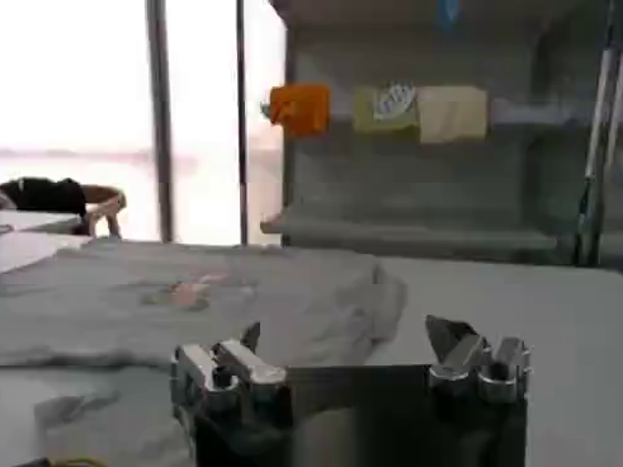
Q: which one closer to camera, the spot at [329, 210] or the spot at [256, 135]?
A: The spot at [329, 210].
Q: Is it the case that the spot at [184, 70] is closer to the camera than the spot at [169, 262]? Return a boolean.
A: False
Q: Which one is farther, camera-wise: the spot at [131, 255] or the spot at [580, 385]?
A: The spot at [131, 255].
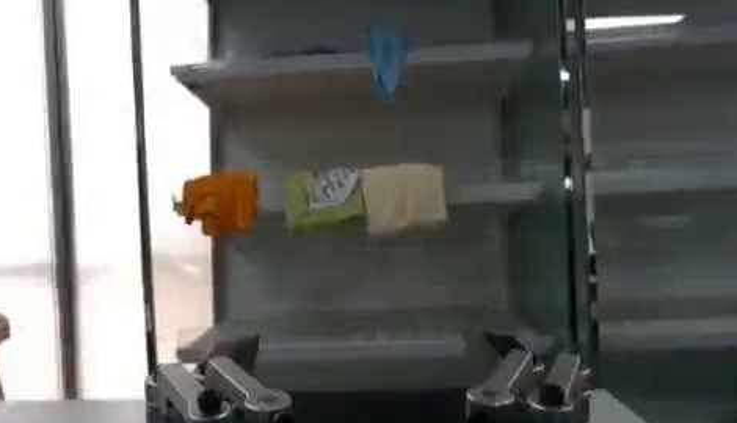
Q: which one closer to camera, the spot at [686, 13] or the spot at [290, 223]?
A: The spot at [290, 223].
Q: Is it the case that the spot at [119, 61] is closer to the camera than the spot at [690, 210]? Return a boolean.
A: False
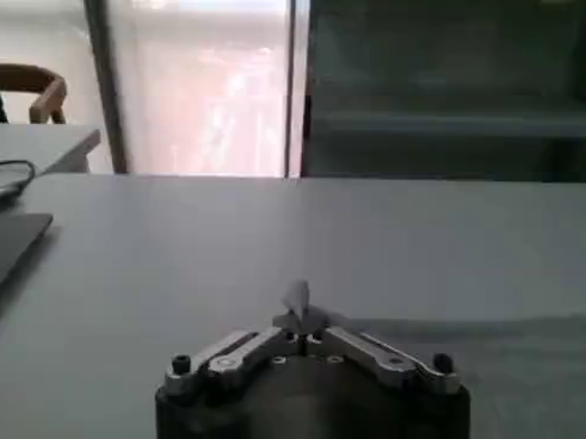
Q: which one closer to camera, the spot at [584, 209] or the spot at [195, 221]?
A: The spot at [195, 221].
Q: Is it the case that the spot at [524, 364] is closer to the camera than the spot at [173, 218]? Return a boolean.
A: True
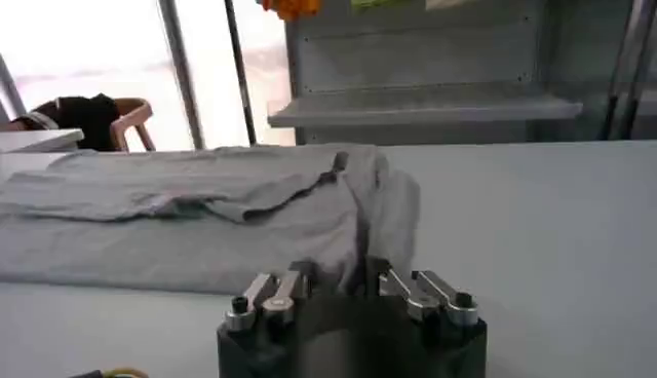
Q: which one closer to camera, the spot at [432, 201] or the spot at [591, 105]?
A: The spot at [432, 201].
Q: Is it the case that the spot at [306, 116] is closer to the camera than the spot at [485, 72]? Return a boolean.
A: True
